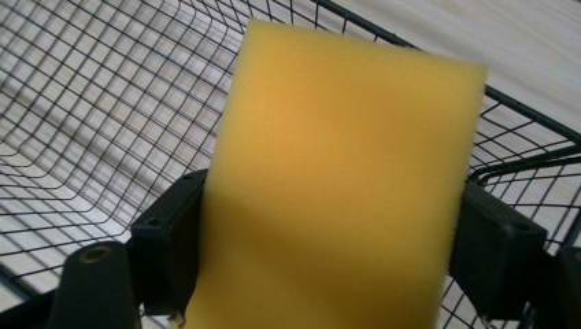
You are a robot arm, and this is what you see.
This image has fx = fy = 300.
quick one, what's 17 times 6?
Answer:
17 times 6 is 102.
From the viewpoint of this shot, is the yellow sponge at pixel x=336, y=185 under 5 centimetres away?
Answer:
no
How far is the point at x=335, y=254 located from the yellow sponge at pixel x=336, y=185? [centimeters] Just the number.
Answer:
1.8
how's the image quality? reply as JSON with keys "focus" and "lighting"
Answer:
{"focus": "slightly soft", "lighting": "dim"}
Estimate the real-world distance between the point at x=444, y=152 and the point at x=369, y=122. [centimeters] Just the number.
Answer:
2.1
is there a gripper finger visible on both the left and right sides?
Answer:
Yes, there's a black gripper finger on each side.
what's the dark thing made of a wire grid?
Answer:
a wire basket
